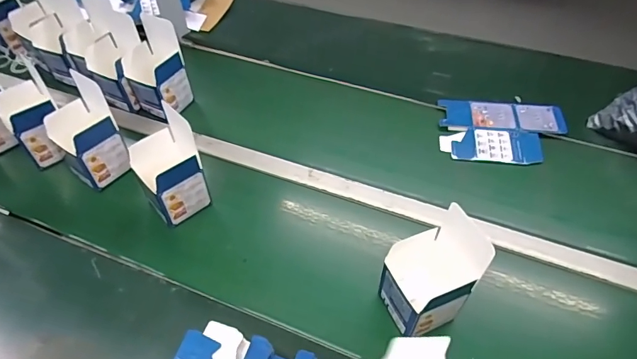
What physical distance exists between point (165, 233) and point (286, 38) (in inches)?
21.41

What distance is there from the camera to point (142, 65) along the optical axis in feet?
2.62

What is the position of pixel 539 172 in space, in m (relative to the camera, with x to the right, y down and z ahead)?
(0.390, -0.013, 0.733)

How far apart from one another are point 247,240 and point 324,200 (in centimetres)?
14.6

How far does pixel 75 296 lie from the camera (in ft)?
2.01

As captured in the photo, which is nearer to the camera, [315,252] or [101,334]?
[101,334]

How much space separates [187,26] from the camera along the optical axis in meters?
0.98

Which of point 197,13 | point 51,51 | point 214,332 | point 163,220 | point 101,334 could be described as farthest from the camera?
point 197,13

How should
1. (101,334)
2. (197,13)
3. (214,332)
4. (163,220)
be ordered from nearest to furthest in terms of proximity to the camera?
(214,332)
(101,334)
(163,220)
(197,13)

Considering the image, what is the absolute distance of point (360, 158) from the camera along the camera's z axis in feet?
2.75

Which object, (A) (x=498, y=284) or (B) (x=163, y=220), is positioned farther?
(B) (x=163, y=220)

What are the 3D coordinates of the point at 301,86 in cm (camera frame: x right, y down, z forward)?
(-3.7, -20.7, 93.0)

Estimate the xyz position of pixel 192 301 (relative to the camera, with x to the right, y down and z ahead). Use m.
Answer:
(-0.183, 0.177, 0.606)

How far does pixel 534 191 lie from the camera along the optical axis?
0.71 meters

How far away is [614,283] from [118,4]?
3.829 feet

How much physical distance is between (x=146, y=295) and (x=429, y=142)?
0.56 m

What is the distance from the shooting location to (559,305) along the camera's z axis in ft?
1.97

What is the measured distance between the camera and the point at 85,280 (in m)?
0.62

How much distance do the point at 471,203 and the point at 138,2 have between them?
0.88 metres

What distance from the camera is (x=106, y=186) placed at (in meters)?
0.73

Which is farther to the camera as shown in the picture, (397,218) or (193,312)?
(397,218)

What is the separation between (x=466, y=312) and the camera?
0.60 meters

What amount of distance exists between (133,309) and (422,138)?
58.0cm
